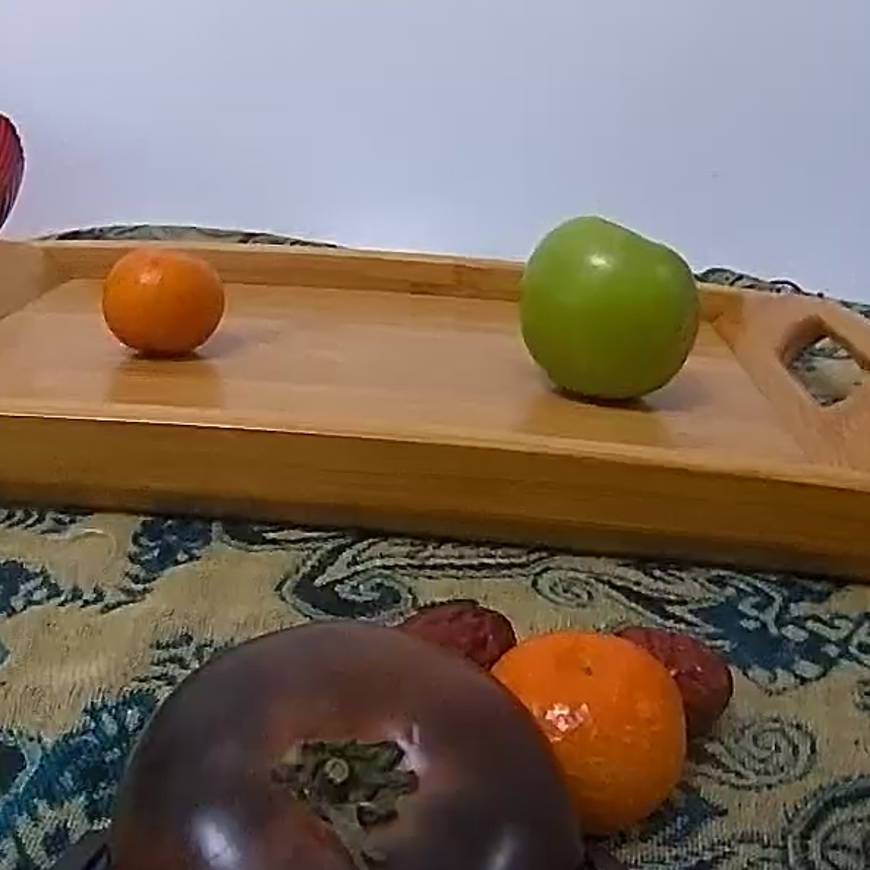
Q: Shifting the green apple @ [608, 298] which way, left or right in the camera view, would widen the horizontal gap between it and the dark purple tomato @ [347, 832]?
(1) left
(2) right
A: 2
Q: Passing an item from the spot of the green apple @ [608, 298] to the spot of the dark purple tomato @ [347, 832], which image direction does it move: right or left?
(1) right
(2) left
A: 2
